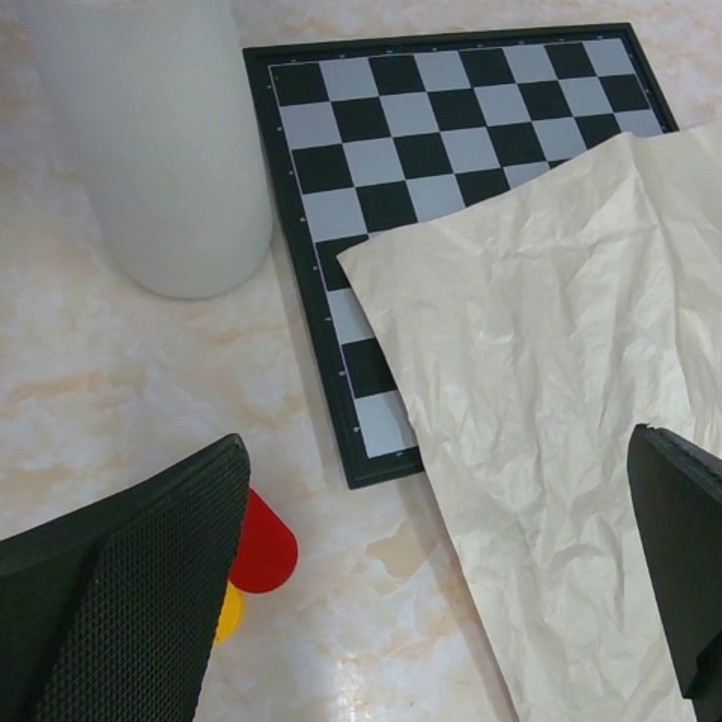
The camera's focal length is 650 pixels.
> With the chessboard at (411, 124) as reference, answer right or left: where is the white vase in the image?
left
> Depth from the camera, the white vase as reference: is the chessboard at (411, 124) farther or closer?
farther
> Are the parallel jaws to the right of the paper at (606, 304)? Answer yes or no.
no
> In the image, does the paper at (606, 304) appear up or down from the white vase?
down
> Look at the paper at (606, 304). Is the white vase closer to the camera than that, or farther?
closer
